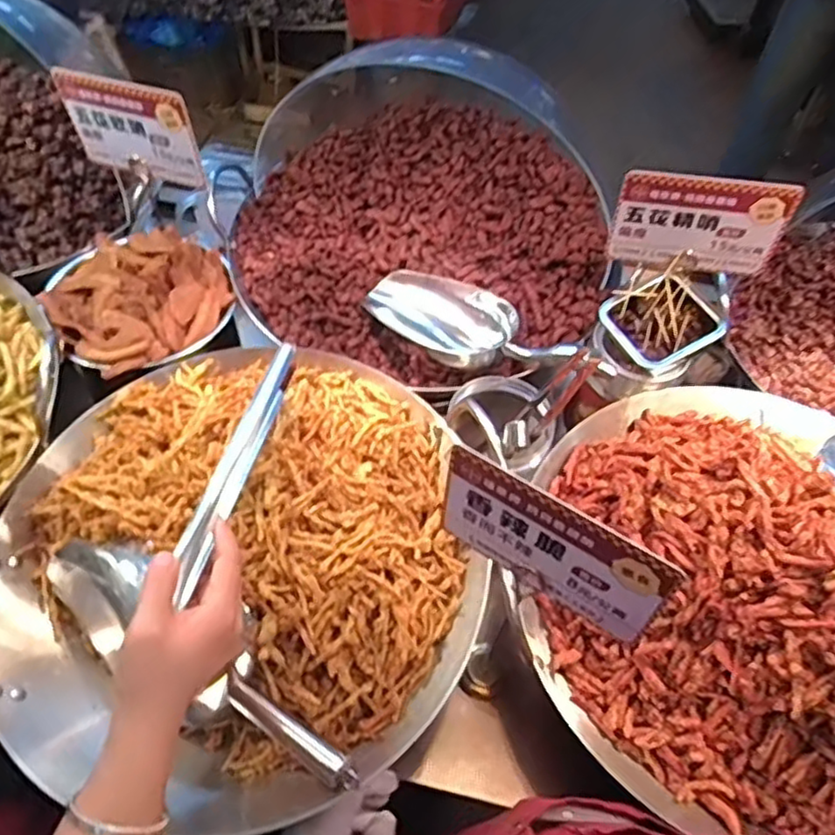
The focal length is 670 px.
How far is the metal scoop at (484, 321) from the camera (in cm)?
69.2
